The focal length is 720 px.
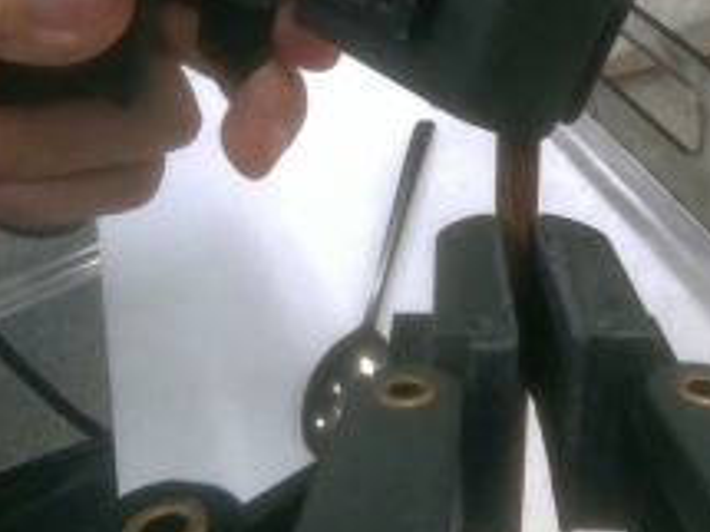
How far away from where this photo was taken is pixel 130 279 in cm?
34.3

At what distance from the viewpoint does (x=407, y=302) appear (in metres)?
0.29

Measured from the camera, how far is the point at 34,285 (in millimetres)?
1379

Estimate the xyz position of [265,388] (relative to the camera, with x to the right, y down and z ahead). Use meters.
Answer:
(-0.032, 0.046, 0.282)

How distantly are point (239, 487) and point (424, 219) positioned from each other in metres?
0.13

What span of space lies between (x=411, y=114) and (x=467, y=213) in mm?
81

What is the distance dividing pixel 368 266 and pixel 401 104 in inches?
4.34

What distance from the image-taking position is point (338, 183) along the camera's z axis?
347 millimetres

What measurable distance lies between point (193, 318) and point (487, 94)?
24.0cm

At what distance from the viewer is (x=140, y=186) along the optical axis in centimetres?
19.9

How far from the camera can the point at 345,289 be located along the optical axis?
30.3 centimetres

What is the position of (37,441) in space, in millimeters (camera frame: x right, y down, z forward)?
(-466, 259, 1157)

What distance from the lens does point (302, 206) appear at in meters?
0.34

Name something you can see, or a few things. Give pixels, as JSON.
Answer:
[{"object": "shaft", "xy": [516, 282]}]

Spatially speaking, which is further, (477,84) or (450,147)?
(450,147)

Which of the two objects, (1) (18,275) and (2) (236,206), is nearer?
(2) (236,206)

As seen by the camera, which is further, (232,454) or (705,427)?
(232,454)

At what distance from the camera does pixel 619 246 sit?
0.913 ft
